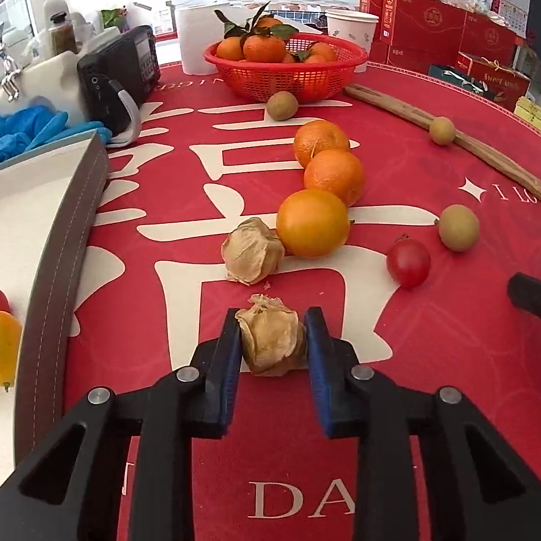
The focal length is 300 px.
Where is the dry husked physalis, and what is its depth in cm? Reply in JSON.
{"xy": [272, 341], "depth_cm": 10.2}
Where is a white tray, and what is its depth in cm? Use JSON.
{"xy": [52, 223], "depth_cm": 12.3}
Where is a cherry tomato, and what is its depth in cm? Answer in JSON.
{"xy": [408, 255], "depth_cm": 13.0}
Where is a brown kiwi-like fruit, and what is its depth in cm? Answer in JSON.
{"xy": [458, 226], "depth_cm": 13.9}
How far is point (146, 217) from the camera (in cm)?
17.6
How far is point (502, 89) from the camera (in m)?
1.016
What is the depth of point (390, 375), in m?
0.112
